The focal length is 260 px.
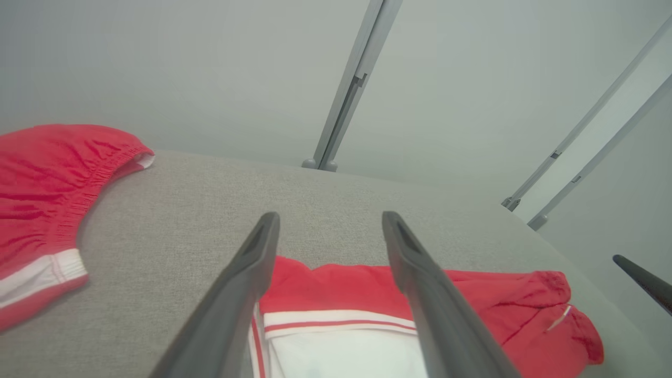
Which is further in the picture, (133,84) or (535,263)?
(133,84)

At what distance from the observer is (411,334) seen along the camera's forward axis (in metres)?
0.226

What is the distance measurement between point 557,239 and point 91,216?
148.4cm

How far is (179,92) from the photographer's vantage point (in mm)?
538

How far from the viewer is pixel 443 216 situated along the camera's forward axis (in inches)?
18.58

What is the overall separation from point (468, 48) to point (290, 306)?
791mm

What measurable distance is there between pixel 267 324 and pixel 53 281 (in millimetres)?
143

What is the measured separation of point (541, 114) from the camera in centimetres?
92.8

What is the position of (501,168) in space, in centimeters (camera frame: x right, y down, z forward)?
(69.0, -14.2, 107.0)

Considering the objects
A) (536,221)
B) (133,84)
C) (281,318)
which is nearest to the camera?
(281,318)

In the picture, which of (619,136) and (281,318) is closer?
(281,318)

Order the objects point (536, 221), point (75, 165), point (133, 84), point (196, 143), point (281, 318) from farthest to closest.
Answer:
1. point (536, 221)
2. point (196, 143)
3. point (133, 84)
4. point (75, 165)
5. point (281, 318)

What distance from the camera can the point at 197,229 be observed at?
0.251 m

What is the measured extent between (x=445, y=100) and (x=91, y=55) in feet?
2.773

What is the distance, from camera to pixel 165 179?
298mm

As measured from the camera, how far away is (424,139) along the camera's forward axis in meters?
0.845

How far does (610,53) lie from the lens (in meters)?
0.833

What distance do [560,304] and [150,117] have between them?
808 millimetres

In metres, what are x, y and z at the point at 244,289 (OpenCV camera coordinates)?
(-0.025, 0.024, 0.071)

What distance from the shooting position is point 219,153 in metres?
0.655

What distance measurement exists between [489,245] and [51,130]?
24.15 inches

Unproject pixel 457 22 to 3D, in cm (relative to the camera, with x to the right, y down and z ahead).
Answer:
(30.0, -44.9, 62.6)

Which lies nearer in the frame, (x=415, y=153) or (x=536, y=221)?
(x=415, y=153)
